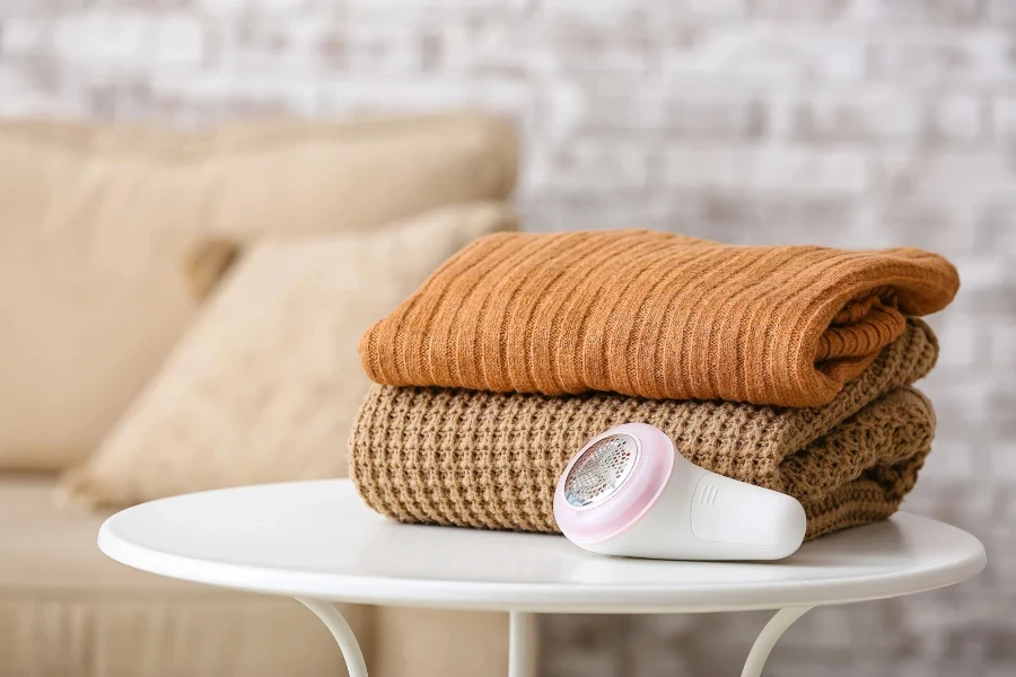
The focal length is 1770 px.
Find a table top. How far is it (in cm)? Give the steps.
Position in the image: (505, 561)
Endpoints: (98, 541), (972, 574)
Span in the image = √((972 - 98)² + (574 - 541)²) = 875 px
Physical span ≈ 43.9 cm
Depth = focal length · physical span / span in the image = 1770 · 43.9 / 875 = 88.8 cm
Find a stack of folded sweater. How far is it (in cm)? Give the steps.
Position in the image: (653, 361)
Endpoints: (368, 397), (937, 352)
Span in the image = √((937 - 368)² + (397 - 352)²) = 571 px
Physical span ≈ 30.9 cm
Depth = focal length · physical span / span in the image = 1770 · 30.9 / 571 = 95.8 cm
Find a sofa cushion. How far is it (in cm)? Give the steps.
Position in the image: (273, 362)
Endpoints: (87, 501), (487, 203)
Span in the image = √((487 - 87)² + (501 - 203)²) = 499 px
Physical span ≈ 40.4 cm
Depth = focal length · physical span / span in the image = 1770 · 40.4 / 499 = 143.3 cm
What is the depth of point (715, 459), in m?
0.91
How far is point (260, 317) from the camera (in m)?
1.46
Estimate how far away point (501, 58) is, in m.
1.88
